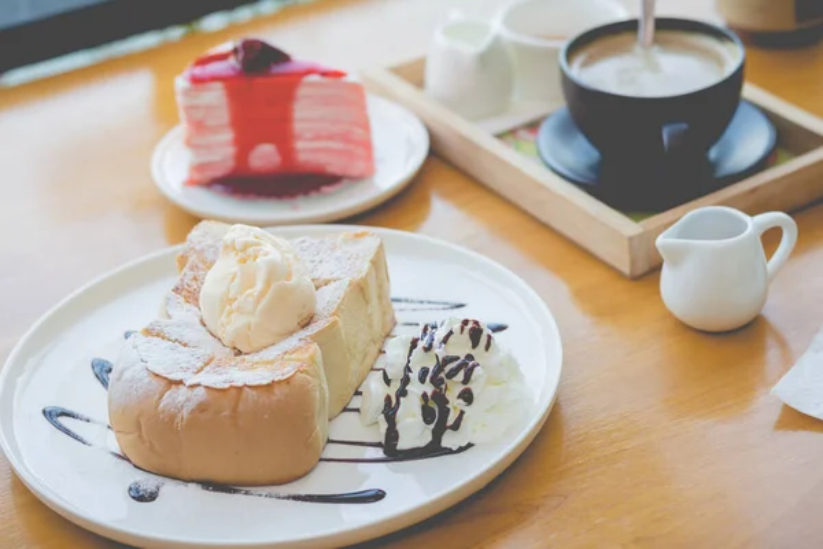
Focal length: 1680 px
**Tell me how far into the scene the whipped cream swirl seen at (443, 389) sits, measured from the camera.
Options: 320.6 cm | 648.2 cm | 78.4 cm | 158.6 cm**
78.4 cm

**Depth to the dessert plate seen at (316, 207), please.
Options: 96.0 cm | 53.5 cm**
96.0 cm

**Need to know the nearer one: the black saucer seen at (671, 181) or the point at (109, 457).
Options: the black saucer seen at (671, 181) | the point at (109, 457)**
the point at (109, 457)

**Could you estimate how far the strawberry crepe cake slice seen at (272, 121) is from the camera?
Options: 97.3 cm | 144.5 cm | 214.6 cm**
97.3 cm

**For this image, is the point at (457, 202) less than 200 cm away from the camera?
Options: No | Yes**
Yes

